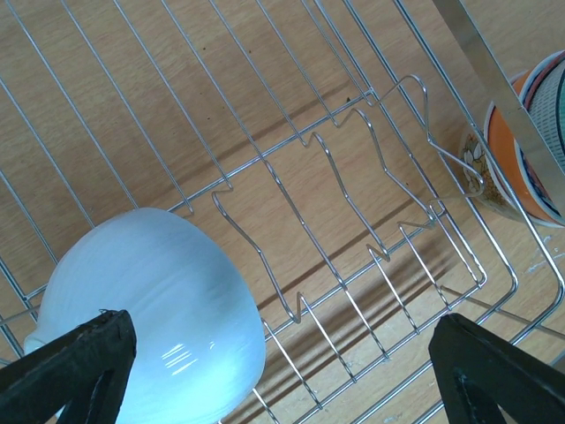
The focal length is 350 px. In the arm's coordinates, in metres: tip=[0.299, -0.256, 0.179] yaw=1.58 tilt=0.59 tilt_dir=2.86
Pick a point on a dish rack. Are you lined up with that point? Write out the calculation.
Dish rack: at (320, 13)
Where the gripper would land: (256, 297)
Offset right in the picture ≈ 0.061 m
Offset up in the picture ≈ 0.218 m
Picture right, in the arm's axes = (cos(yaw), sin(yaw)) = (cos(1.58), sin(1.58)) = (-0.009, 1.000)
Picture up, in the arm's axes = (-sin(yaw), cos(yaw)) = (-1.000, -0.009)
Move = offset right × picture right + offset up × picture up = 0.061 × (-0.009, 1.000) + 0.218 × (-1.000, -0.009) = (-0.219, 0.059) m
Goal = tip + move = (0.299, -0.256) + (-0.219, 0.059) = (0.080, -0.197) m
Length of the move = √((-0.219)² + 0.059²) = 0.227 m
Lined up (within 0.02 m)? 0.227 ≥ 0.02, so no
